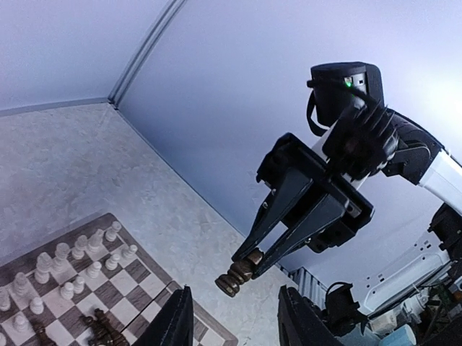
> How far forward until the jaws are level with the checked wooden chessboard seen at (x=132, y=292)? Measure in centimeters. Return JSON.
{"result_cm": 13.4}
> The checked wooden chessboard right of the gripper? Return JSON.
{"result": false}
